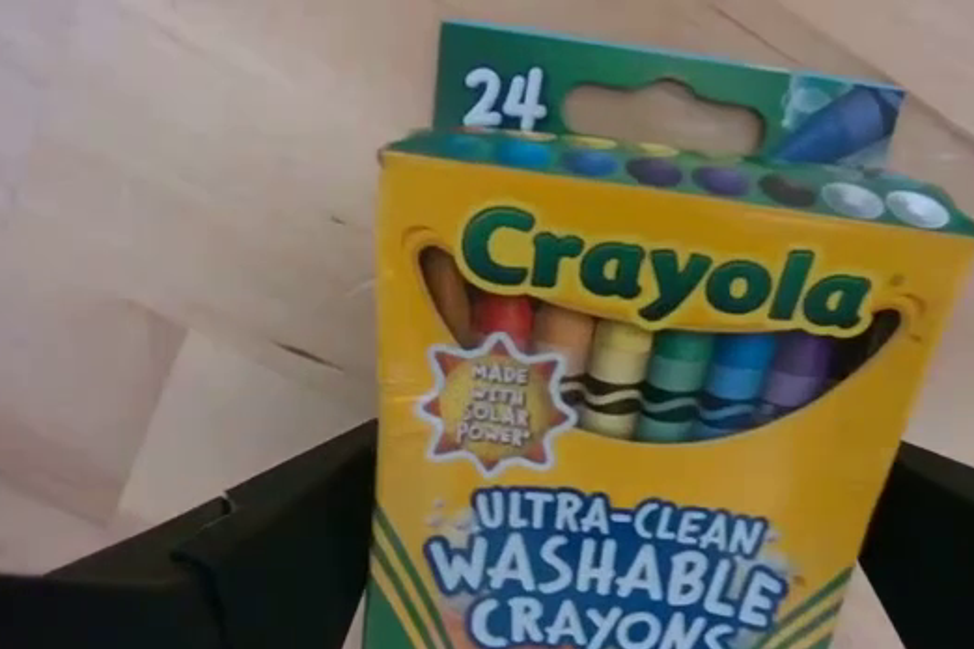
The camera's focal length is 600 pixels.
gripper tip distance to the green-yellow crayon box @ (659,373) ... 1.5 inches
